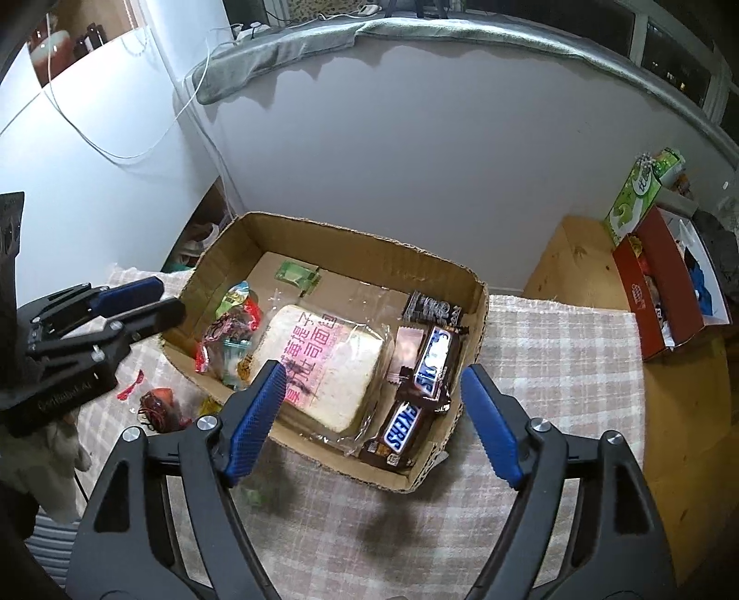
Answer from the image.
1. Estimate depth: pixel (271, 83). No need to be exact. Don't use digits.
Forty-six centimetres.
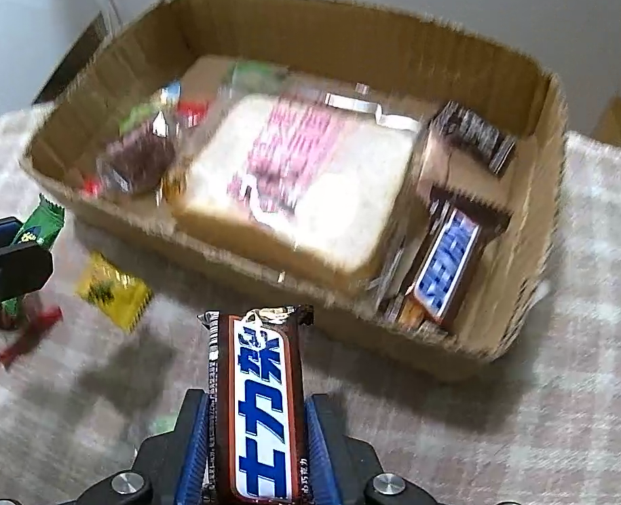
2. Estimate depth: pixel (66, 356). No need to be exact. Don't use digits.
Twenty centimetres.
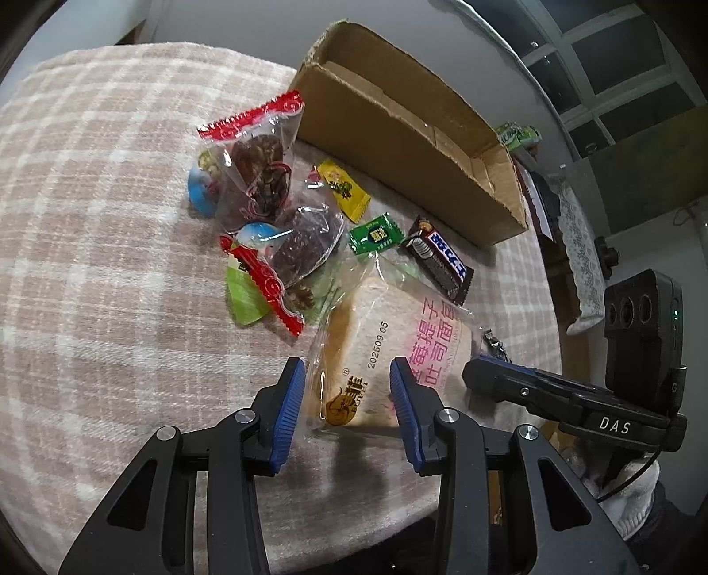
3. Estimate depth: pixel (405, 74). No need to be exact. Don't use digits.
Twenty-four centimetres.
